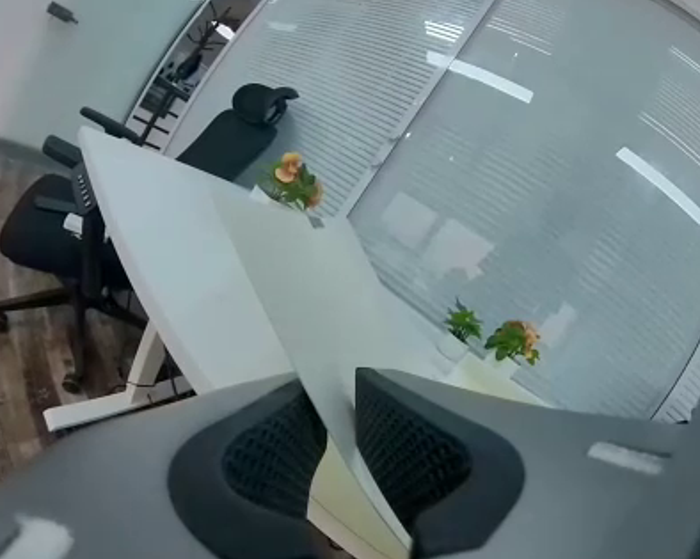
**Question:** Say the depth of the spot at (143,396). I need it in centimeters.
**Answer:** 66.9

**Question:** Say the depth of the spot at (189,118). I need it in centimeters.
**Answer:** 104.5

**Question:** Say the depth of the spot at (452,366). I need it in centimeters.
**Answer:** 40.9

